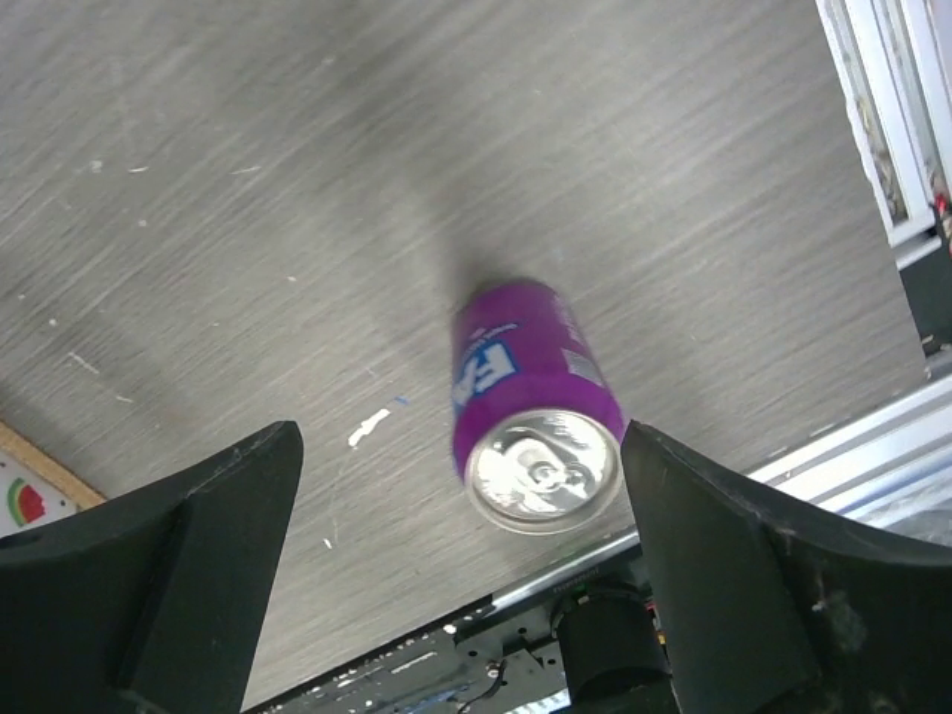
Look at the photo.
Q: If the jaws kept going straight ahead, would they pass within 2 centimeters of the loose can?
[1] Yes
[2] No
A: 2
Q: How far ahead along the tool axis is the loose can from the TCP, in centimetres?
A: 3 centimeters.
